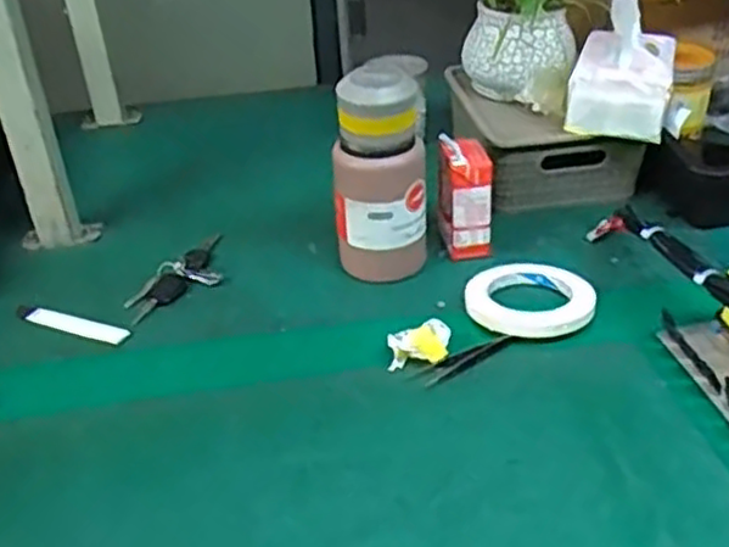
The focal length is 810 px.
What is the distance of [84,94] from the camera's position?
1169 mm

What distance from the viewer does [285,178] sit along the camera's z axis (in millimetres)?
980

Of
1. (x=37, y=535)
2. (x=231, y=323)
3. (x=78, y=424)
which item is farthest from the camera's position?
(x=231, y=323)

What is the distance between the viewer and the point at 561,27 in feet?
2.959

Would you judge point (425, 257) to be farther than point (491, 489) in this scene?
Yes

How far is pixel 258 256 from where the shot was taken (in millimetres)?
865

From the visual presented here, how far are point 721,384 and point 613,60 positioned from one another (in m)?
0.368

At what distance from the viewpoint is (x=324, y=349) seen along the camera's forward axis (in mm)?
719

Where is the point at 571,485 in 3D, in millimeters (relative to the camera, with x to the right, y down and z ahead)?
(145, 149, 587)

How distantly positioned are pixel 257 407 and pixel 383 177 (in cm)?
24.7

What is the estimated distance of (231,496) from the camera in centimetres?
60.6

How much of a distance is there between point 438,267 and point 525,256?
0.085m

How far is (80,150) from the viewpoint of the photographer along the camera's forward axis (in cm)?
99.2

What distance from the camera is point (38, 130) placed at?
2.768ft

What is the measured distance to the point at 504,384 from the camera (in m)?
0.672

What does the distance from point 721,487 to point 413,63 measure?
0.606 metres

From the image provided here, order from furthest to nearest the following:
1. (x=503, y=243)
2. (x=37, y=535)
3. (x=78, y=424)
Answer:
(x=503, y=243)
(x=78, y=424)
(x=37, y=535)

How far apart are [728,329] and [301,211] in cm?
45.9

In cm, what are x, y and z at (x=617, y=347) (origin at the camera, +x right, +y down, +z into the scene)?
(21.4, 6.3, 70.8)

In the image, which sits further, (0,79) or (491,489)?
(0,79)

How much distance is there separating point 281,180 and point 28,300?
12.75 inches

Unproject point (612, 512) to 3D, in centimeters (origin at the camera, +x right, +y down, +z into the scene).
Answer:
(16.8, 16.2, 56.9)

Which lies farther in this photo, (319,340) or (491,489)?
(319,340)
